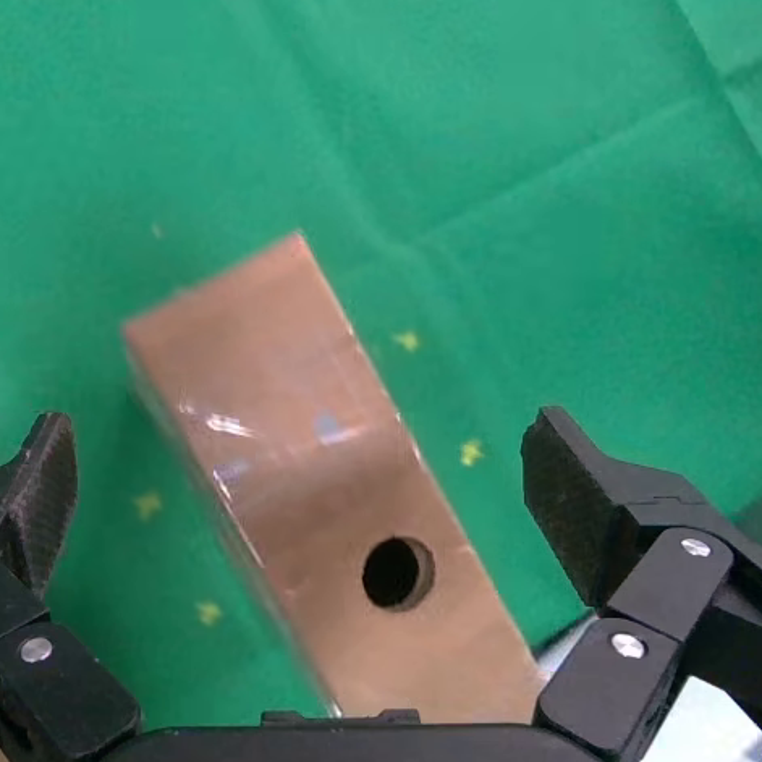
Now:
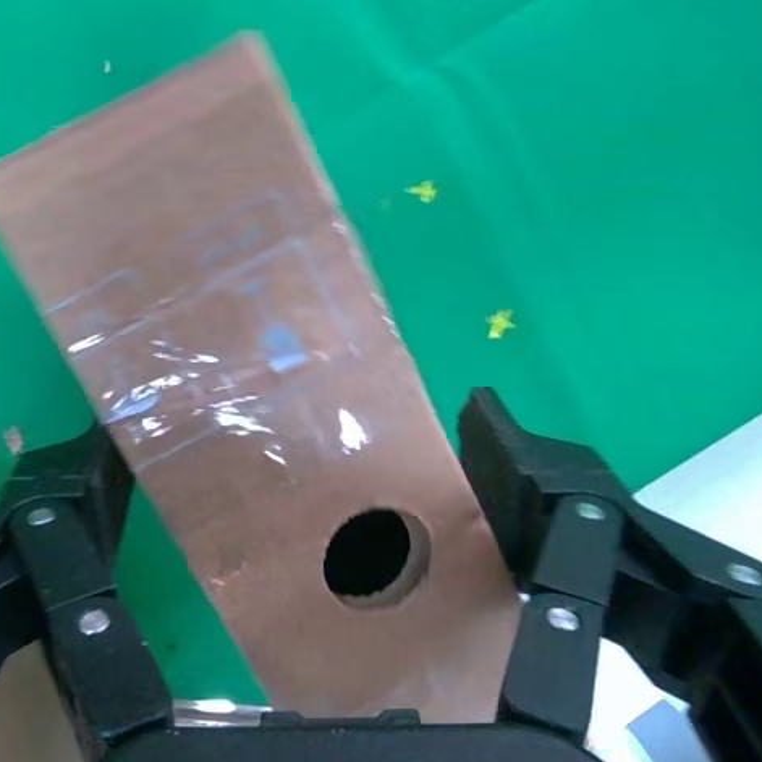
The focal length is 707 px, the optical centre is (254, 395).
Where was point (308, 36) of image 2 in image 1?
[314, 214]
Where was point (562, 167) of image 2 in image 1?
[515, 324]
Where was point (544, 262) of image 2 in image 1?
[503, 400]
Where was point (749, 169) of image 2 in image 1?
[663, 332]
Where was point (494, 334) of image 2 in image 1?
[466, 460]
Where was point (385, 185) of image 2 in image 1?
[373, 331]
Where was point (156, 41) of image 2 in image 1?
[194, 211]
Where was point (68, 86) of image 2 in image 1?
[122, 241]
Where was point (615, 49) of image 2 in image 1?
[552, 236]
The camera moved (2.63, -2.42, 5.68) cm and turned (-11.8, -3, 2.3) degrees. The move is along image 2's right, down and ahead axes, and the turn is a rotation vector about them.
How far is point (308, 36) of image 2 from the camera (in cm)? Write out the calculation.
Match in image 1: (314, 214)
Lens distortion: small
Without the rotation = (314, 214) rotated by (11.8, 3, -2.3) degrees = (347, 43)
Disparity in x = 347 - 308 = 39 px
Pixels from centre = 347 - 254 = 93 px
Depth = (focal length * move right - pixels from centre * move ahead) / disparity = (707 * 2.63 - 93 * 5.68) / 39 = (1859.41 - 528.24) / 39 = 1331.17 / 39 = 34.1 cm
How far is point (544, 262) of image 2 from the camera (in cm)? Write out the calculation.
Match in image 1: (503, 400)
Lens distortion: small
Without the rotation = (503, 400) rotated by (11.8, 3, -2.3) degrees = (549, 240)
Disparity in y = 240 - 262 = -22 px
Pixels from centre = 240 - 395 = -155 px
Depth = (focal length * move down - pixels from centre * move ahead) / disparity = (707 * (-2.42) - (-155) * 5.68) / (-22) = (-1710.94 - (-880.4)) / (-22) = -830.54 / (-22) = 37.8 cm
